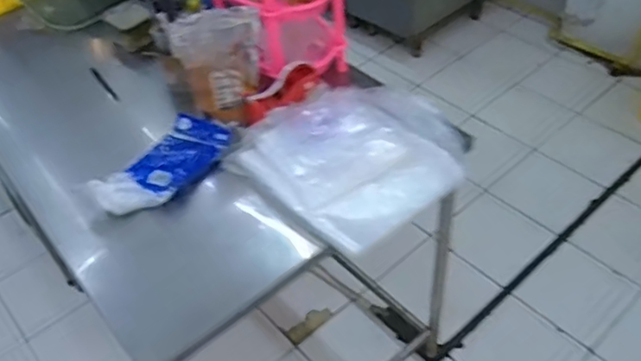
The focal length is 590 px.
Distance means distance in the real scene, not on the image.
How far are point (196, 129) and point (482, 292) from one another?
1098mm

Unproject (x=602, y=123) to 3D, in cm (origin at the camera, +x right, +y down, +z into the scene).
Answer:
(109.5, -22.3, 230.5)

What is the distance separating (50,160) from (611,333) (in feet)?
6.37

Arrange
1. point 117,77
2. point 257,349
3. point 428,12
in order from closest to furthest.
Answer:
point 257,349, point 117,77, point 428,12

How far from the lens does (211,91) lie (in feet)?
3.69

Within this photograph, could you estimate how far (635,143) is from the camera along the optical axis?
223.9cm

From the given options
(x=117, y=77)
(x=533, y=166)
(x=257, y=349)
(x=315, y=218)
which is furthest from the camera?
(x=533, y=166)

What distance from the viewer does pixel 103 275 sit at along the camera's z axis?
979 millimetres

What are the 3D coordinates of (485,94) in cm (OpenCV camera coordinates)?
(67.6, -35.3, 243.9)

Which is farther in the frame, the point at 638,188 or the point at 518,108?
the point at 518,108

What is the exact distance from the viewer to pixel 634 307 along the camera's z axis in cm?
179.4

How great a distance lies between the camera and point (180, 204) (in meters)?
1.06

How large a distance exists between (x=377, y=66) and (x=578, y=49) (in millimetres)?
897

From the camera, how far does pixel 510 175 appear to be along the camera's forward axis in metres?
2.15

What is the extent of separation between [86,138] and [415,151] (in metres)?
1.47

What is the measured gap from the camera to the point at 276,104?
1.12 metres

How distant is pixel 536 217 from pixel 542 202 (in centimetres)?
6.3

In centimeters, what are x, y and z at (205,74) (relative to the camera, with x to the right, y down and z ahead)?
(-21.7, -19.9, 111.8)

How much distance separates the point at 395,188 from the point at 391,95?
0.21m

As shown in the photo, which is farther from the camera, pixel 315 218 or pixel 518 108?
pixel 518 108

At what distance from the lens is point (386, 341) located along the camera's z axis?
5.736 feet

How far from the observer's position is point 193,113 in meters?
1.16
